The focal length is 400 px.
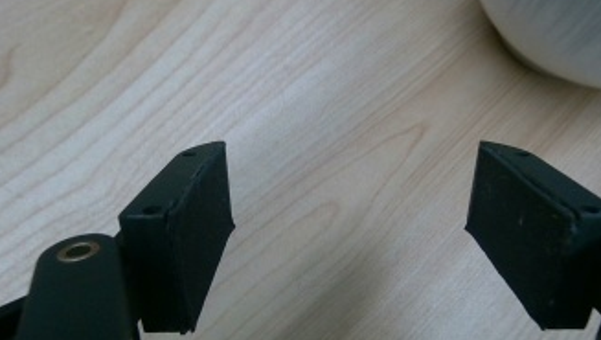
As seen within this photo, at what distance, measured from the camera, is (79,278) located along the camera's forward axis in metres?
0.067

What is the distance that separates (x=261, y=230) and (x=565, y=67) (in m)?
0.123

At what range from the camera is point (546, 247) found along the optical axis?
7.5cm

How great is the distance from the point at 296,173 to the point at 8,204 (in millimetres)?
101

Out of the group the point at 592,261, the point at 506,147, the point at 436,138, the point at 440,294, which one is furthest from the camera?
the point at 436,138

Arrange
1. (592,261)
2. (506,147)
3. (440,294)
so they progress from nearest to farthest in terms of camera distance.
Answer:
(592,261)
(506,147)
(440,294)

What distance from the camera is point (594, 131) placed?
6.30 inches

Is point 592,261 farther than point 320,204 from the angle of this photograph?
No

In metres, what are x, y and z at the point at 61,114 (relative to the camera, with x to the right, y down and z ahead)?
(-0.090, -0.021, 0.157)

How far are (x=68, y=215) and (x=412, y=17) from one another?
6.31 inches

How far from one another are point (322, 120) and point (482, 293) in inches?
3.44

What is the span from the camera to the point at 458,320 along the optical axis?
132mm

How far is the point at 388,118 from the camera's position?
0.160 m

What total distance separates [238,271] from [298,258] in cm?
2.1

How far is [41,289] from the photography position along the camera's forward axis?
0.065 metres

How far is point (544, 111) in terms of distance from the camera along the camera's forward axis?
163mm

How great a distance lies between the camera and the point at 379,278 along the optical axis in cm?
13.7

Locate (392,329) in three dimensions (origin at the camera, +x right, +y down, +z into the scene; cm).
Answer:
(3.1, 5.4, 13.1)

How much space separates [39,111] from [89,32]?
39 millimetres

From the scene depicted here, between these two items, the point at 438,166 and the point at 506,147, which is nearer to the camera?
the point at 506,147

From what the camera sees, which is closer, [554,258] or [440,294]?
[554,258]

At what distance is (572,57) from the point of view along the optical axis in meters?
0.130

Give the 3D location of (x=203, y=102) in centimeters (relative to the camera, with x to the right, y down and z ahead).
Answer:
(-3.8, -2.7, 16.1)
